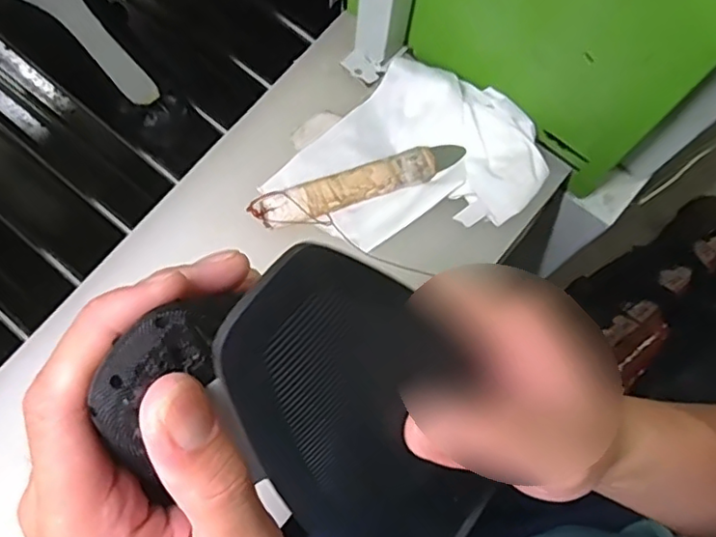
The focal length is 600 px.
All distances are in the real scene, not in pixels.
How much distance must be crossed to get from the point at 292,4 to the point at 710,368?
0.554 metres

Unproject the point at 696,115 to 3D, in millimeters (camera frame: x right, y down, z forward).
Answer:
(258, -116, 507)

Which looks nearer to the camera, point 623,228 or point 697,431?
point 697,431

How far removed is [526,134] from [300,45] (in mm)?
246

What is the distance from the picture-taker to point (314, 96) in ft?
1.704

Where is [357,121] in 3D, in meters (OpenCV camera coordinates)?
(-0.004, -0.118, 0.501)

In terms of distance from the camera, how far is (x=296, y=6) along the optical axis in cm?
60.7

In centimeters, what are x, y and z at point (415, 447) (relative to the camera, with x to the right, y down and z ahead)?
(1.7, 5.8, 19.2)

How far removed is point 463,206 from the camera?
1.614 ft

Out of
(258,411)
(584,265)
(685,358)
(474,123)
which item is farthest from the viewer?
(584,265)

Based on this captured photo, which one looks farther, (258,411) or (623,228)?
(623,228)

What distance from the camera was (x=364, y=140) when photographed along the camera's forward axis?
1.633ft

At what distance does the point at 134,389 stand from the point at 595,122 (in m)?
0.403

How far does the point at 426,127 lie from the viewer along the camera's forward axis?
1.651 ft

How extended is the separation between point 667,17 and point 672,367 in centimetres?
38.9

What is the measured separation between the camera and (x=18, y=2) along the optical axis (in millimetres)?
513

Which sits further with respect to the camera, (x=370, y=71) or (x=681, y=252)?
(x=681, y=252)

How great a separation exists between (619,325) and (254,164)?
474 millimetres

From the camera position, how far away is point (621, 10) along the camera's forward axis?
0.382 metres

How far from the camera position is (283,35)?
607 millimetres

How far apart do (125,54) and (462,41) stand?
0.939 ft

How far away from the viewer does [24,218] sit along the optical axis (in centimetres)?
76.8

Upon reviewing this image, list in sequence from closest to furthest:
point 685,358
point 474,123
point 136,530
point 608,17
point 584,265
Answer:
point 136,530 → point 608,17 → point 474,123 → point 685,358 → point 584,265
